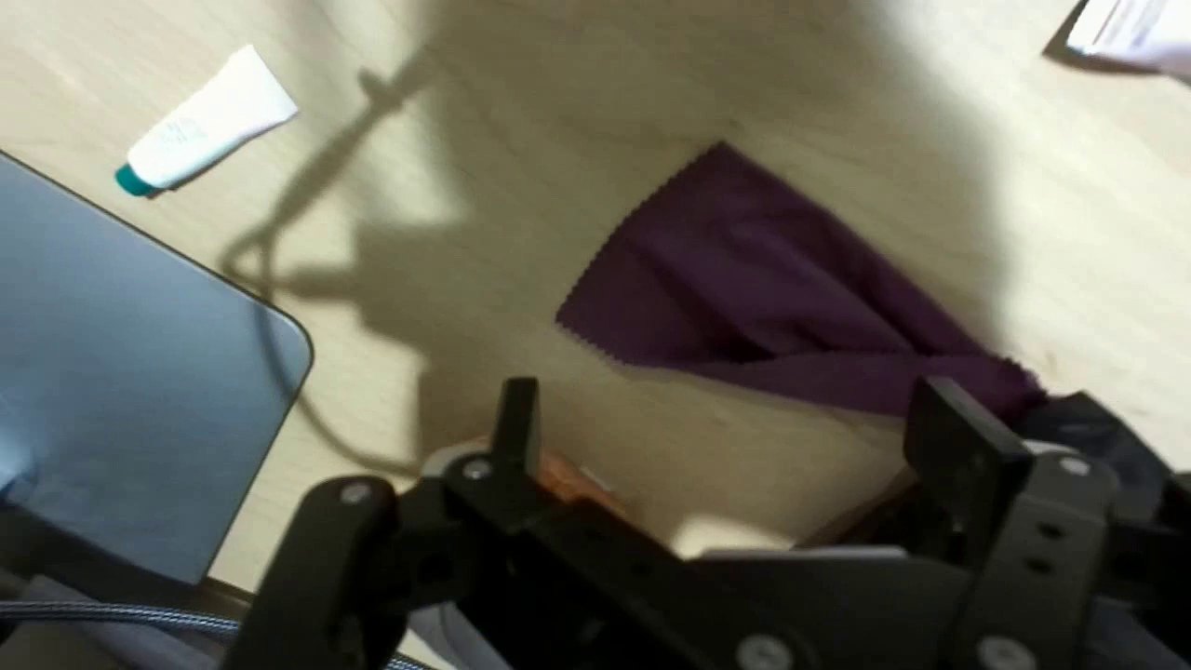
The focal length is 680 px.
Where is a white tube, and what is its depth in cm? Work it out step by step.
Pixel: (242, 103)
Edges: (124, 188), (274, 77)
Size in the image = sqrt((274 - 124)^2 + (188 - 77)^2) = 187 px
Real size ≈ 6.7 cm
Depth = focal length * real size / size in the image = 680 * 6.7 / 187 = 24.4 cm
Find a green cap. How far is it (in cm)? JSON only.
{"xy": [134, 184], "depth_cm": 23.9}
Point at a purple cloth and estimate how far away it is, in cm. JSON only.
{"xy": [733, 291], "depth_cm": 24.6}
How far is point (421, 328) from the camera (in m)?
0.271
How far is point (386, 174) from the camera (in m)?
0.245
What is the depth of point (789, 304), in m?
0.243
